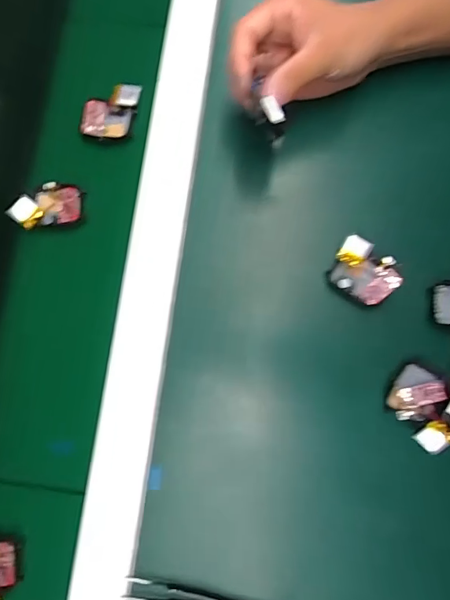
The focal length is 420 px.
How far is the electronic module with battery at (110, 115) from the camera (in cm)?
36.9
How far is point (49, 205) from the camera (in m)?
0.340
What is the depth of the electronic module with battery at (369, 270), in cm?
33.1
